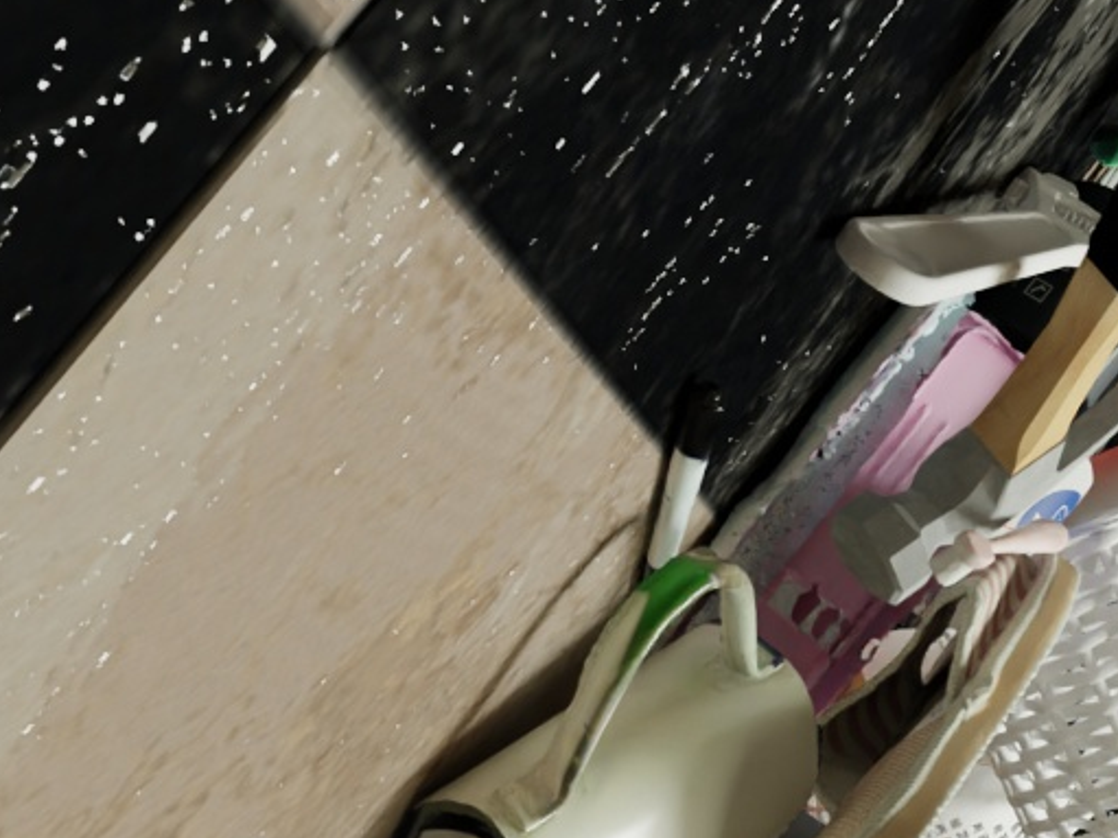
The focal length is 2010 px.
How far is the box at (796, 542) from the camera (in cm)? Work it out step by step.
Edges: (1010, 341), (763, 642)
True span ≈ 15.4 cm
Apparent span = √((1010 − 763)² + (642 − 341)²) = 389 px
Distance = focal length × true span / apparent span = 2010 × 15.4 / 389 = 79.6 cm
